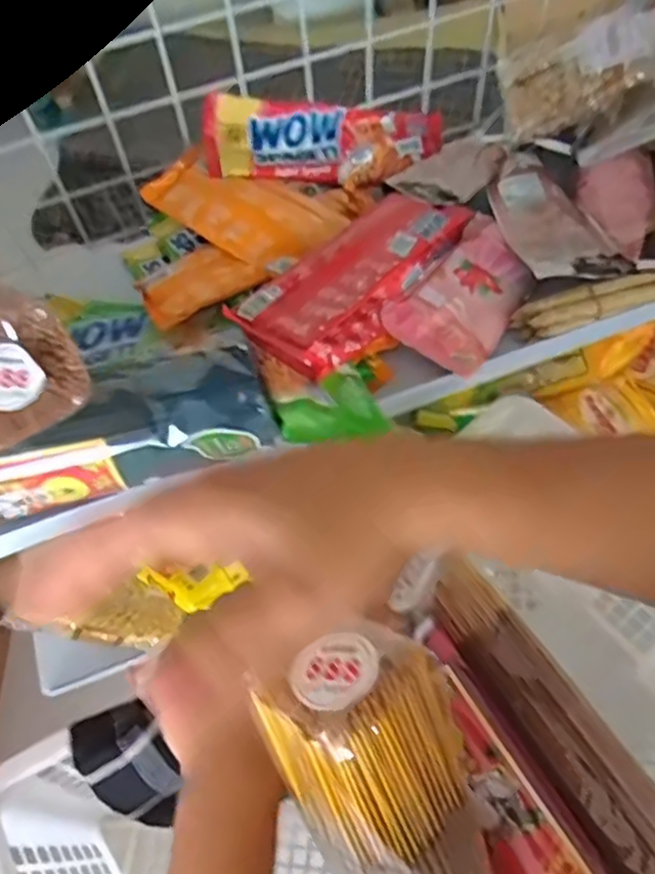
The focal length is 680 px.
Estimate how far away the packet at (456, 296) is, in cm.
59.5
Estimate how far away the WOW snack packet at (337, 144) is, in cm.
67.8
